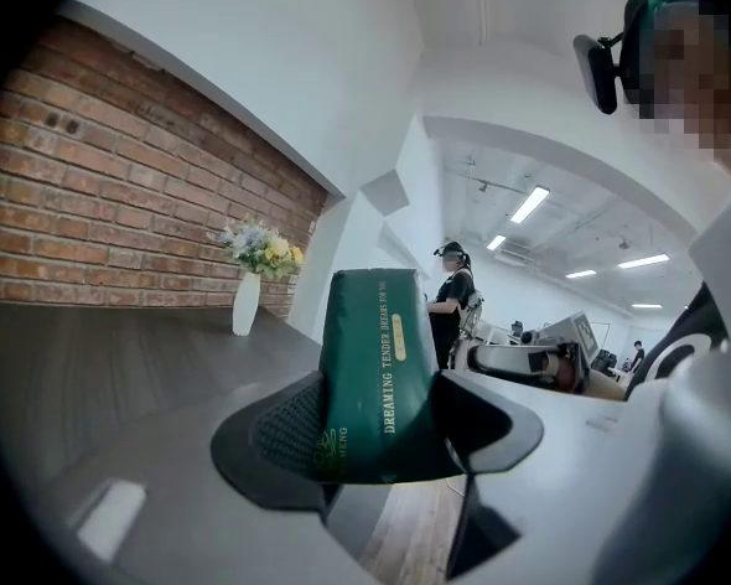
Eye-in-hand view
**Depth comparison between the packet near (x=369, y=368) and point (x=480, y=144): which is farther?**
Point (x=480, y=144).

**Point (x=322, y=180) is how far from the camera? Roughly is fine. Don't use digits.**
Seventy-four centimetres.

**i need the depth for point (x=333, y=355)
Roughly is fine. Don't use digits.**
Eleven centimetres.

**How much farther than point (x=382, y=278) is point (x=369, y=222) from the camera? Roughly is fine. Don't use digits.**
Ninety-three centimetres.

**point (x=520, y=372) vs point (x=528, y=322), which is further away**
Point (x=528, y=322).

